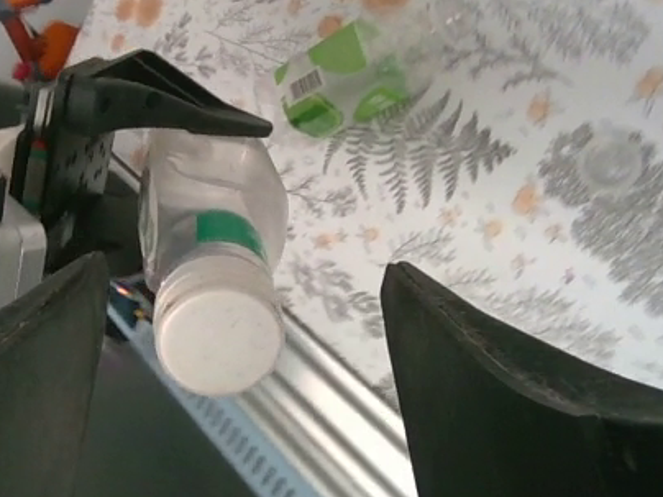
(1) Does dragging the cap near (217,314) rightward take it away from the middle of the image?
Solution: no
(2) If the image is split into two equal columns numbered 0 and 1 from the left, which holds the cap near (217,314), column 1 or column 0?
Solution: column 0
